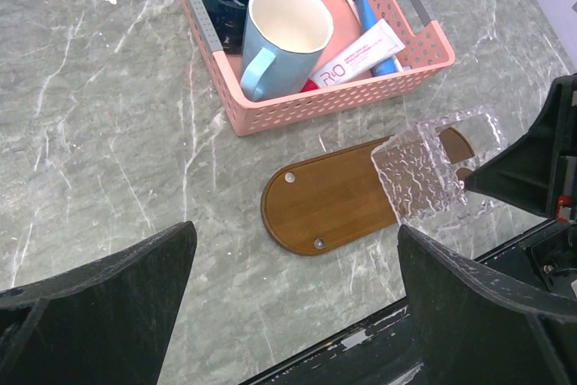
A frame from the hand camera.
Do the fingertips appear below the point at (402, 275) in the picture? No
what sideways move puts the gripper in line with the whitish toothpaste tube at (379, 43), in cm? Right 9.2 centimeters
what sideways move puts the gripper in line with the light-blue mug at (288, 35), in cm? Left 1.7 centimeters
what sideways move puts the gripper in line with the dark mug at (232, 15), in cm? Left 7.8 centimeters
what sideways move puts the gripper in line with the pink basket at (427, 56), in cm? Right 15.8 centimeters
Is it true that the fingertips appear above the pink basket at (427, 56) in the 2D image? No
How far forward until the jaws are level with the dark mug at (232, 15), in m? About 0.292 meters
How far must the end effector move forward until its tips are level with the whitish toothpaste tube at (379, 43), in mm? About 354 millimeters
